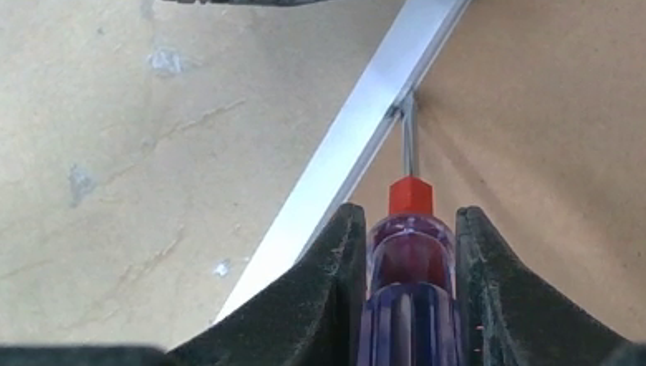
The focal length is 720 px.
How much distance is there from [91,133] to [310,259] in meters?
0.232

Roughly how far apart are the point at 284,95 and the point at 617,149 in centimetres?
12.3

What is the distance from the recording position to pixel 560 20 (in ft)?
0.671

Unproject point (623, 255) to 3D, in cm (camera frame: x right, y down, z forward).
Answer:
(8.4, 2.1, 19.4)

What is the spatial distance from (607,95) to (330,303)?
13.5 cm

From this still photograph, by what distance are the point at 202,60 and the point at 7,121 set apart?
120mm

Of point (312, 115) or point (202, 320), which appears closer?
point (312, 115)

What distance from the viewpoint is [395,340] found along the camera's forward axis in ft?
0.381

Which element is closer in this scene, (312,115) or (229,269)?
(312,115)

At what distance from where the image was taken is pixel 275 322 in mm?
88

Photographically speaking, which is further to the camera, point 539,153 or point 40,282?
point 40,282

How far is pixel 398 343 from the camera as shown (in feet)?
0.379

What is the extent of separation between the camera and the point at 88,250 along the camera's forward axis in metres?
0.323

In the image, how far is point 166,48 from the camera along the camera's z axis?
299mm

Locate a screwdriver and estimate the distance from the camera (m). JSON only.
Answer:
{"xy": [408, 292], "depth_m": 0.125}

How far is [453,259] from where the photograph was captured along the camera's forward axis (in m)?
0.136

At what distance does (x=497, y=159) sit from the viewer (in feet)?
0.704

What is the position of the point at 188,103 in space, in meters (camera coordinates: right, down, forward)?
(-0.052, -0.032, 0.293)
